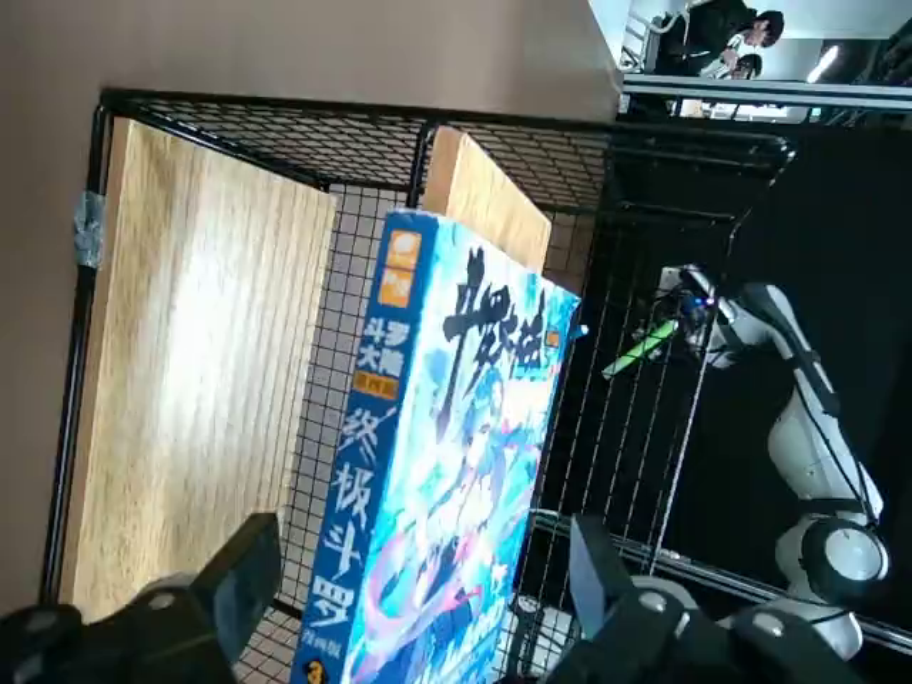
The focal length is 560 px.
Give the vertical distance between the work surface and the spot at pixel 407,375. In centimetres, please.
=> 16.8
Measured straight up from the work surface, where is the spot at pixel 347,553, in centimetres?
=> 16.3
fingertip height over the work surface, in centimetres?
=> 17.6
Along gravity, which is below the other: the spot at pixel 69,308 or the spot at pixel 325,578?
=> spot at pixel 69,308
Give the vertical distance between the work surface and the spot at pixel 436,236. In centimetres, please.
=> 16.8
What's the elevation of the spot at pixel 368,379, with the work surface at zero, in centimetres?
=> 15.8
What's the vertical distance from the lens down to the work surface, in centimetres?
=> 22.6
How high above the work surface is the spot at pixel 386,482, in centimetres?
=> 16.8
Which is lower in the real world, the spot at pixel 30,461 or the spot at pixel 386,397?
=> spot at pixel 30,461
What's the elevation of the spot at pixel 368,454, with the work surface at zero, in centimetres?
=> 16.2
